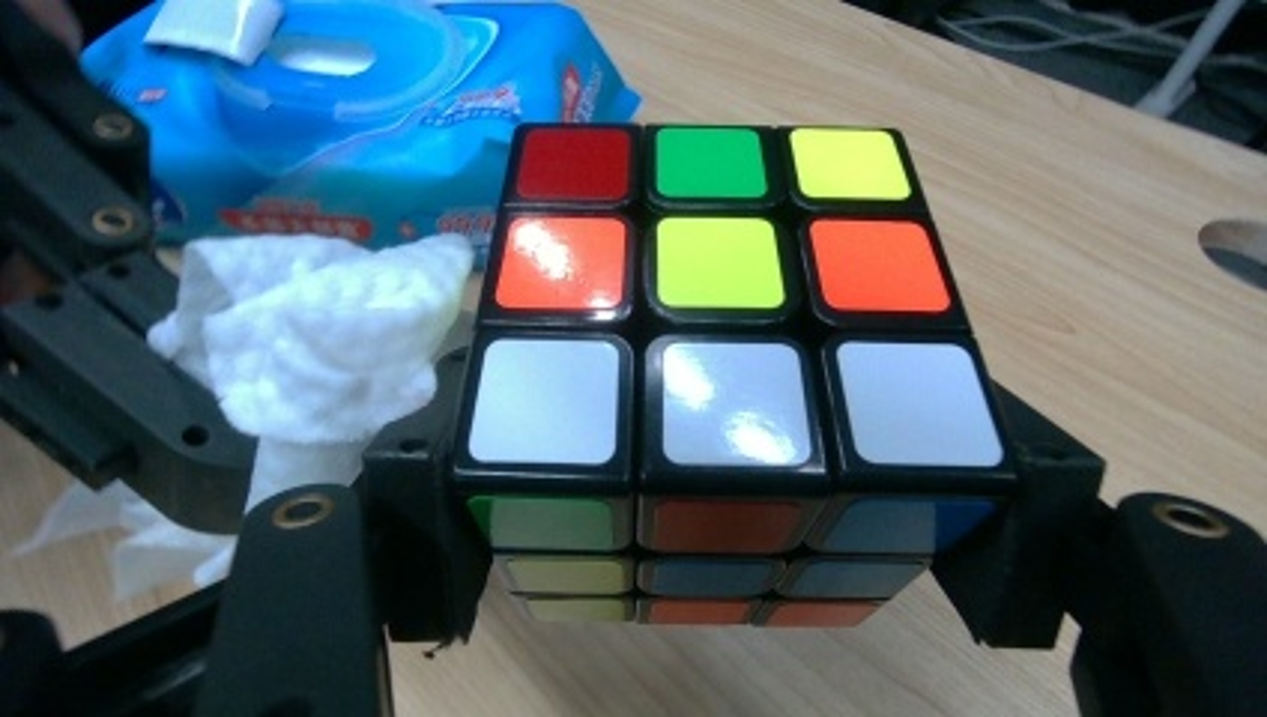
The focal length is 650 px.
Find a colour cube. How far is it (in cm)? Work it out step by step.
Pixel: (733, 452)
Edges: (467, 376), (987, 376)
Apparent size = 987 − 467 = 520 px
Physical size ≈ 5.9 cm
Distance = focal length × physical size / apparent size = 650 × 5.9 / 520 = 7.4 cm
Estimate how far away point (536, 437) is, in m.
0.069
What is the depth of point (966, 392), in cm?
7.3
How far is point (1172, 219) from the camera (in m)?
0.296
